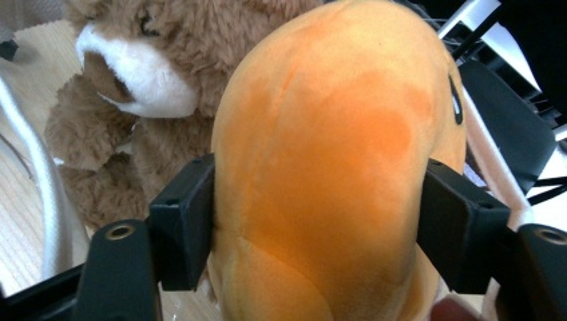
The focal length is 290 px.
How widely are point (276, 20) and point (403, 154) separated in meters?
0.081

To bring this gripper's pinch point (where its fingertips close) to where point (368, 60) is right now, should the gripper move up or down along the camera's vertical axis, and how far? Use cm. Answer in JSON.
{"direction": "up", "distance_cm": 3.3}

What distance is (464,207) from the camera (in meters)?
0.067

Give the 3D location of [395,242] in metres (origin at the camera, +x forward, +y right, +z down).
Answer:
(0.073, 0.028, 0.021)

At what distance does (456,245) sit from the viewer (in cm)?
7.0

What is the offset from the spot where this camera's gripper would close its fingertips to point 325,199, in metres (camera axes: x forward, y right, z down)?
(-0.039, 0.002, 0.003)

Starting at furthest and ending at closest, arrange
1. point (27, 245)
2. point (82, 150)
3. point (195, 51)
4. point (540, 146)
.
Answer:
1. point (540, 146)
2. point (27, 245)
3. point (82, 150)
4. point (195, 51)

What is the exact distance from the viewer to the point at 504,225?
6.6cm

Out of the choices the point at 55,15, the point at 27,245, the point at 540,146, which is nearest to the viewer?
the point at 55,15

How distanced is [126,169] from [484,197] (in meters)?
0.236

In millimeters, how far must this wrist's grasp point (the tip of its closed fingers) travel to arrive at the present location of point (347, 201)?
41

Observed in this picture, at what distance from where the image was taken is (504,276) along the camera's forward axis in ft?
0.214

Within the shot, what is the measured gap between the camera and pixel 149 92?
5.04 inches

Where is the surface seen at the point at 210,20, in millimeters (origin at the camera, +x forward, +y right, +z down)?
(114, -28, -55)

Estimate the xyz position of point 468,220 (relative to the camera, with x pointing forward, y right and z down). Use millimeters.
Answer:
(66, 43, 14)

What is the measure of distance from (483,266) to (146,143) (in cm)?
19.3

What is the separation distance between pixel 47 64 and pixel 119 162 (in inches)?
6.80

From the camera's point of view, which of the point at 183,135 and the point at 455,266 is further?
the point at 183,135

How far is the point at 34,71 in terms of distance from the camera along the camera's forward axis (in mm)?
296

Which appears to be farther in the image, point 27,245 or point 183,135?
point 27,245

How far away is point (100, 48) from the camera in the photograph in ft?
0.408

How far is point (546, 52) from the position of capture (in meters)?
0.559

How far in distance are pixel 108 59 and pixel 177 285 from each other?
4.04 inches

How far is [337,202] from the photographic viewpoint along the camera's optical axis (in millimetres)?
72

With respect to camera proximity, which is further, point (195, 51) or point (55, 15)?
point (55, 15)

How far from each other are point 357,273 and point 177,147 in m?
0.146

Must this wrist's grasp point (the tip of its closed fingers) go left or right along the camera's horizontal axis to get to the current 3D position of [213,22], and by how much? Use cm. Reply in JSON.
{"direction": "left", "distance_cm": 3.6}
